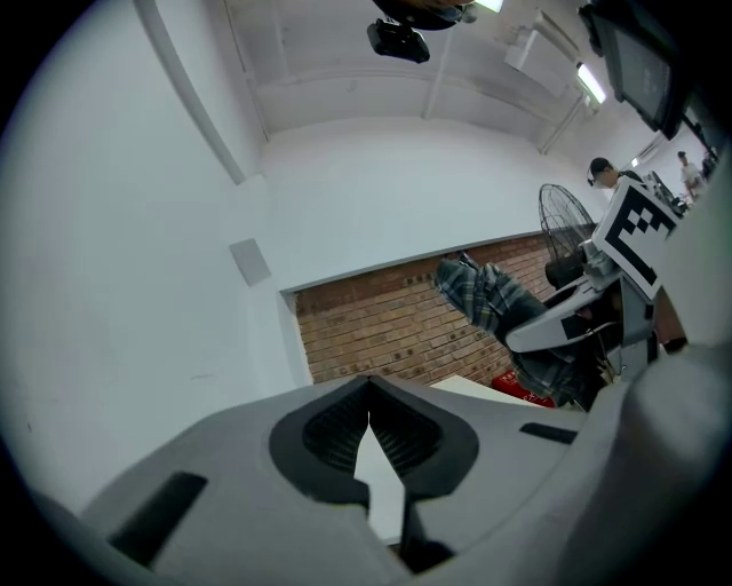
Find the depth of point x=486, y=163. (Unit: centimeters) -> 126.2
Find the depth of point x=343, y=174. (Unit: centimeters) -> 108.8
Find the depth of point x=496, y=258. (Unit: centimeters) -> 115.7
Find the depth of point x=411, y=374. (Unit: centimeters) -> 93.8
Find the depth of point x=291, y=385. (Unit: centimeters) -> 71.8
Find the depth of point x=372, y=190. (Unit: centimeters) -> 105.6
